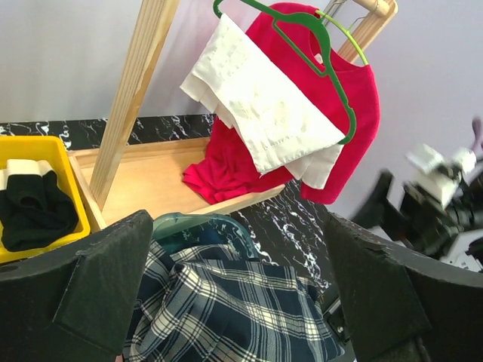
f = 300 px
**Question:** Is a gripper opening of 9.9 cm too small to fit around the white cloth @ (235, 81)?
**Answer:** Yes.

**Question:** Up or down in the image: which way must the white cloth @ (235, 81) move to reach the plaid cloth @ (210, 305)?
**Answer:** down

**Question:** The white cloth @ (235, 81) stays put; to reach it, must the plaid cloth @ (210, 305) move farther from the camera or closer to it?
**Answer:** farther

